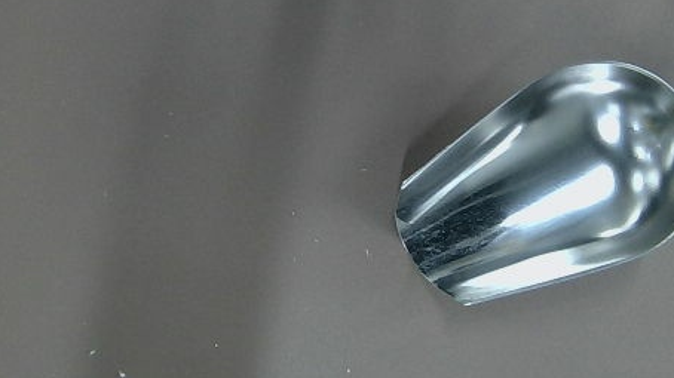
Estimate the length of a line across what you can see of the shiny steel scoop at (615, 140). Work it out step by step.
True span ≈ 9.4 cm
Endpoints: (592, 64), (650, 250)
Span in pixels = sqrt((650 - 592)^2 + (250 - 64)^2) = 195 px
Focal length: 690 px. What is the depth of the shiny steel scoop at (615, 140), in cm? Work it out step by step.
Depth = focal length * true span / span in pixels = 690 * 9.4 / 195 = 33.3 cm
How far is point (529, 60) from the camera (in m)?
0.360
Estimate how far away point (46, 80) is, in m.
0.358
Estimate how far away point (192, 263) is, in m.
0.359
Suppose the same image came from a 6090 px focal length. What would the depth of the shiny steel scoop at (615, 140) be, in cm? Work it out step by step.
Depth = focal length * true span / span in pixels = 6090 * 9.4 / 195 = 293.6 cm
